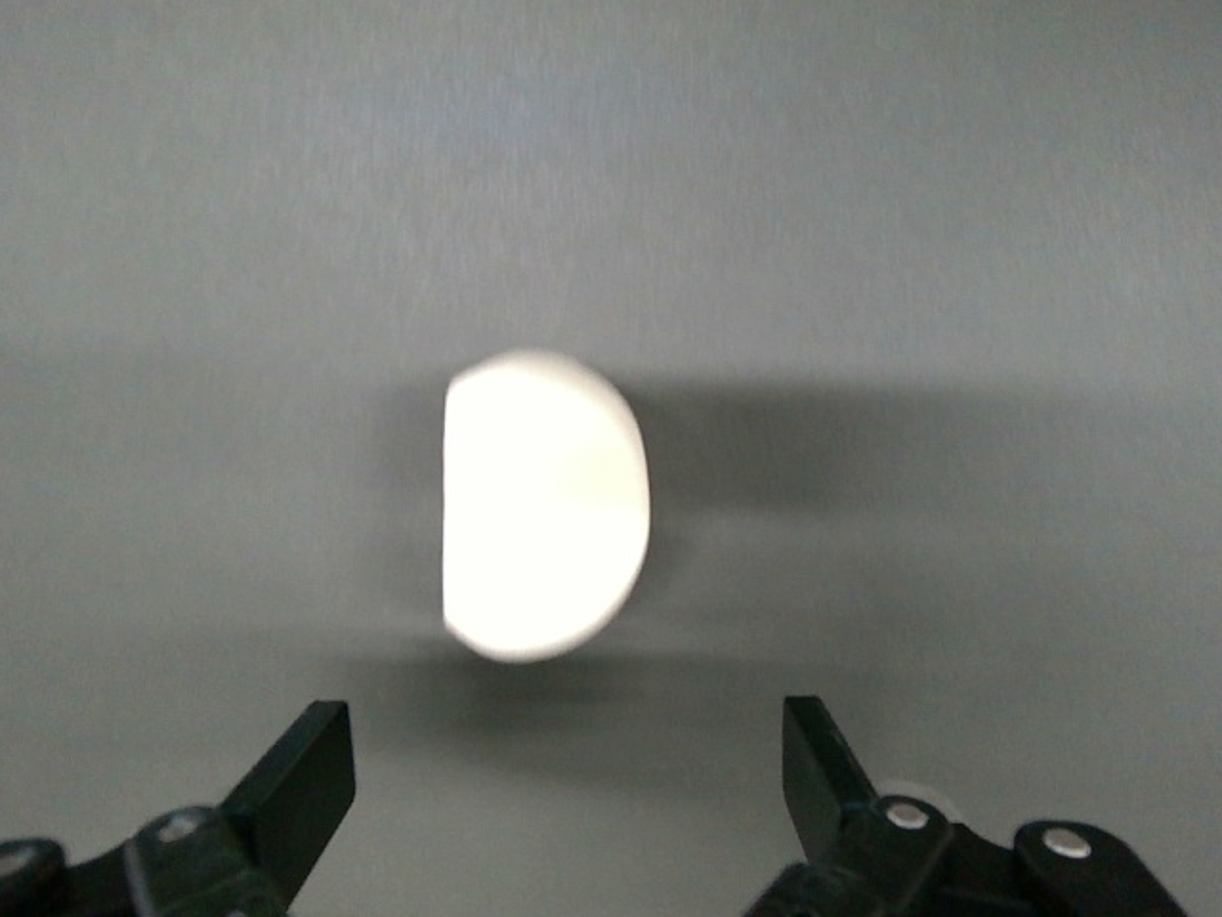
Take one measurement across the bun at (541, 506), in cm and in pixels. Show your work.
Real size ≈ 4.3 cm
Edges: (444, 505), (650, 508)
Size in the image = sqrt((650 - 444)^2 + (508 - 505)^2) = 206 px
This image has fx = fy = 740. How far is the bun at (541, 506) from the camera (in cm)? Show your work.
Depth = focal length * real size / size in the image = 740 * 4.3 / 206 = 15.4 cm
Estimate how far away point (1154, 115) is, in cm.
16.1
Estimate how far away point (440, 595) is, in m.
0.19
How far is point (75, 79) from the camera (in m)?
0.16
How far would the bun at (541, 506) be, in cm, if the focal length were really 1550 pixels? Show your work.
Depth = focal length * real size / size in the image = 1550 * 4.3 / 206 = 32.4 cm
